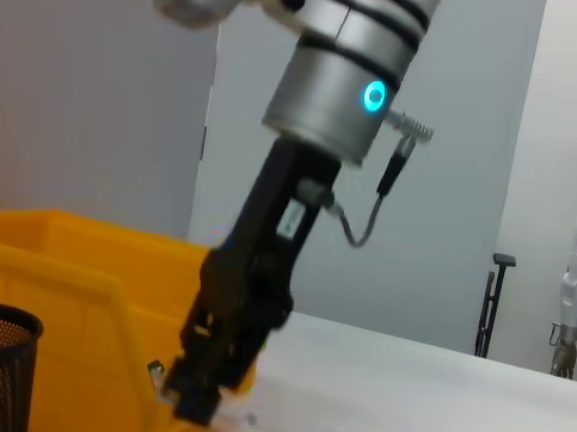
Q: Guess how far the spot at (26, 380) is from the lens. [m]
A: 0.362 m
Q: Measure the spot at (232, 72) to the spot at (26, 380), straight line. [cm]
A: 61.3 cm
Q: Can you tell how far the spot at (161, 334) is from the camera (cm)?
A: 56.5 cm
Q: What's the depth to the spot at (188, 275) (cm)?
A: 55.8 cm
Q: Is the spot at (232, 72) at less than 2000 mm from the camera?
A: Yes
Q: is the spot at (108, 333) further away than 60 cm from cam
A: No
